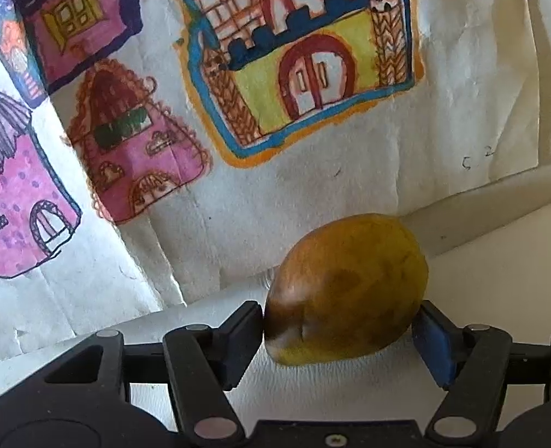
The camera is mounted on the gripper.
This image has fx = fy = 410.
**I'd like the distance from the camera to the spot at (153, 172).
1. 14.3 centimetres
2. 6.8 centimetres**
1.

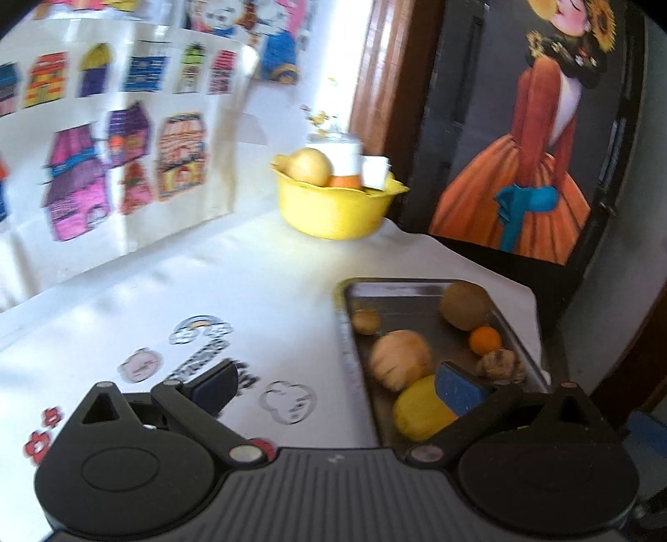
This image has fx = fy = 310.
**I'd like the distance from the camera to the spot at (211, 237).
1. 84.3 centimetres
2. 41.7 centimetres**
2.

